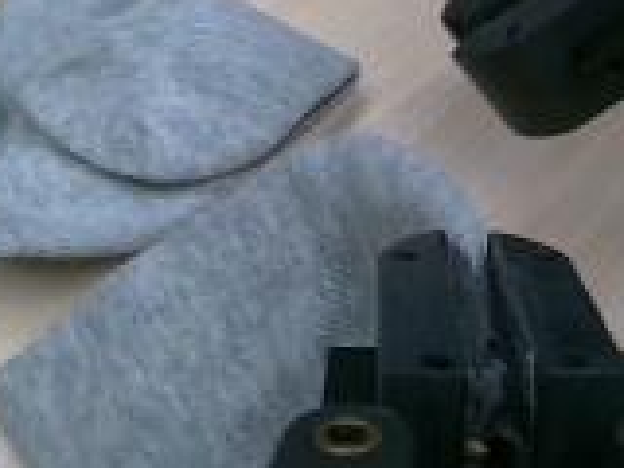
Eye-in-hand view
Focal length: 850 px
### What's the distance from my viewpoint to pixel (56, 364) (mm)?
135 millimeters.

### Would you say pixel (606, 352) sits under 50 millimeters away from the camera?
No.

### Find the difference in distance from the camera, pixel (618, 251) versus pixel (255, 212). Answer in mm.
52 millimeters.

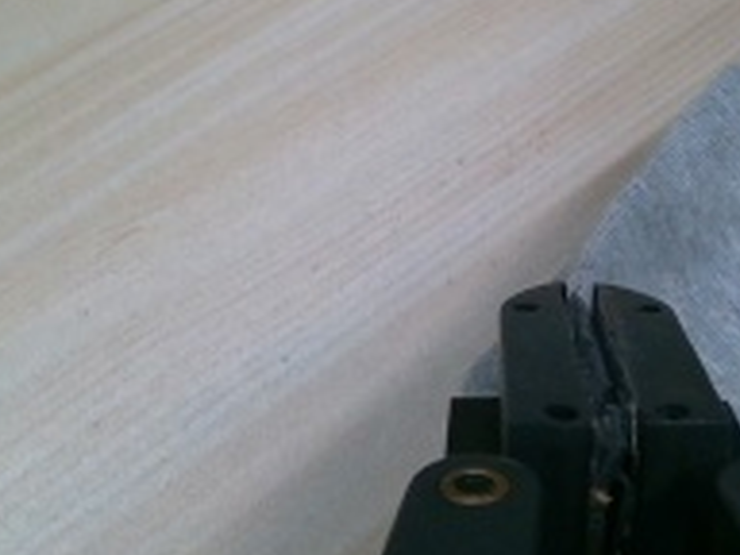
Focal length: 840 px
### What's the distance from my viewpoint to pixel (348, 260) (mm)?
164 millimeters.

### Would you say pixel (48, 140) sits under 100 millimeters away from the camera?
No.

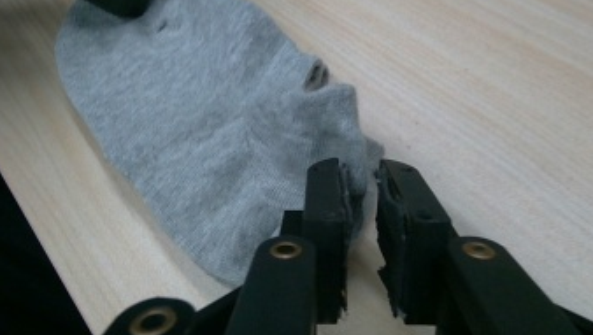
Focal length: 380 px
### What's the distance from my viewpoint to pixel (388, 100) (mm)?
146 millimeters.

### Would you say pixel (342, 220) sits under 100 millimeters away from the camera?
Yes.

